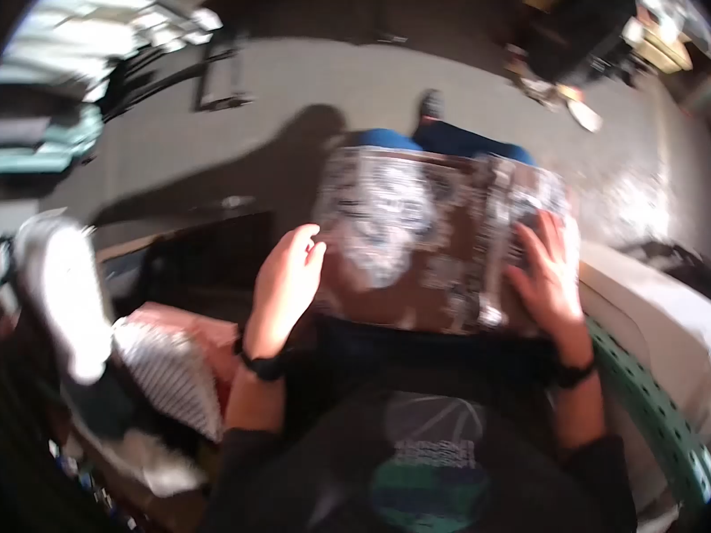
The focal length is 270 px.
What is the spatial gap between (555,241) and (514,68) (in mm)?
1076

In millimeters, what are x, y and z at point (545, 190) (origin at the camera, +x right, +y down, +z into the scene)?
(276, -110, 317)

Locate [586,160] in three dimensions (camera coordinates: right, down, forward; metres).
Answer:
(1.122, -0.513, 0.896)

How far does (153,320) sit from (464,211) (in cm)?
56.9

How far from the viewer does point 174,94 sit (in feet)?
3.344

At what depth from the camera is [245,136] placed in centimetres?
108.7

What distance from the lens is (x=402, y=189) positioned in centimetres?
37.2

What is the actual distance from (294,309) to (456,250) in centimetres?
23.1

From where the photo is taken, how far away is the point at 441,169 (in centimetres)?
37.3

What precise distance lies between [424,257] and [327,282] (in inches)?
5.50

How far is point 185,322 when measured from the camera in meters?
0.410

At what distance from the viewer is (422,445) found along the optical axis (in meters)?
0.249

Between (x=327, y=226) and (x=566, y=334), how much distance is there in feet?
1.202

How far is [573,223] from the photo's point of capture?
324 mm

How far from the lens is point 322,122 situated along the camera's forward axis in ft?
3.655

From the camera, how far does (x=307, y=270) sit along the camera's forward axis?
343 mm

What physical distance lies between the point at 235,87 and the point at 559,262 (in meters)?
1.348

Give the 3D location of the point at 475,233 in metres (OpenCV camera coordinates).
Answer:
(0.162, -0.044, 0.344)
